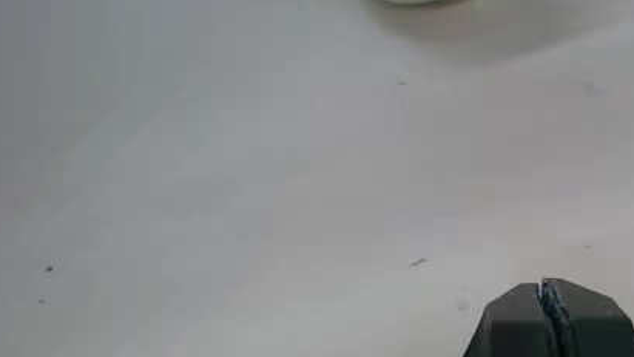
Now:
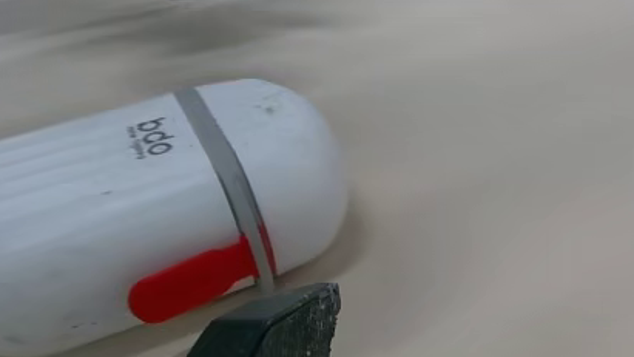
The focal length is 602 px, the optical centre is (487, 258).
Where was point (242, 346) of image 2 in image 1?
on the gripper
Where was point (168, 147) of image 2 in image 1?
out of view
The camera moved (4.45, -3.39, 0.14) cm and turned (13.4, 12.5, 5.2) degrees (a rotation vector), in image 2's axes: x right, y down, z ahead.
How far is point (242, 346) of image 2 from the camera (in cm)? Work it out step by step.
In image 1: it moves with the camera, so can't triangulate
Estimated depth ≈ 6.9 cm
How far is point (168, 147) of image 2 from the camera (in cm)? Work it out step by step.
In image 1: out of view, so can't triangulate
Estimated depth ≈ 15.5 cm
